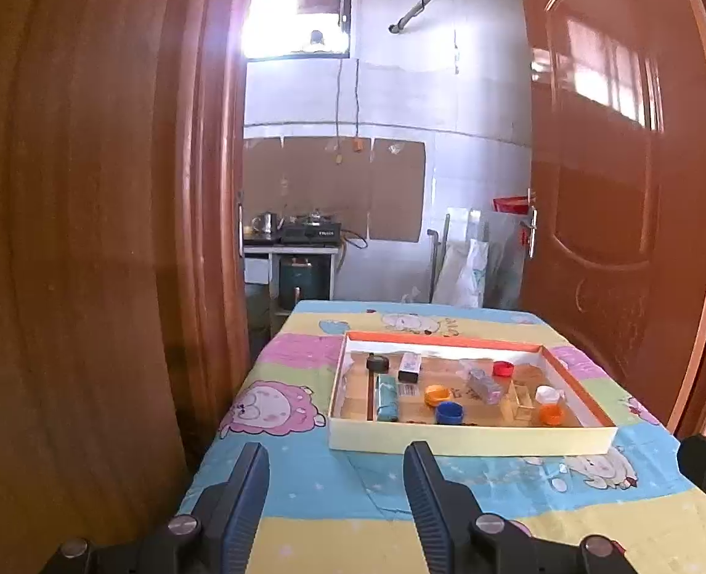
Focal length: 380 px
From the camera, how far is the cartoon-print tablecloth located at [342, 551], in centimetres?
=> The cartoon-print tablecloth located at [342, 551] sits about 20.3 centimetres away.
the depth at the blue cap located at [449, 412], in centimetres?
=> Approximately 36.9 centimetres.
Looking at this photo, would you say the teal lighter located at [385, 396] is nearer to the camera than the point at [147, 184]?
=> No.
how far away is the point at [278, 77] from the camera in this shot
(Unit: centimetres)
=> 221.9 centimetres, roughly.
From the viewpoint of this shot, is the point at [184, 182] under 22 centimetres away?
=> No.
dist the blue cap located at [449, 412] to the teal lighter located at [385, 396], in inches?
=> About 2.8 inches.
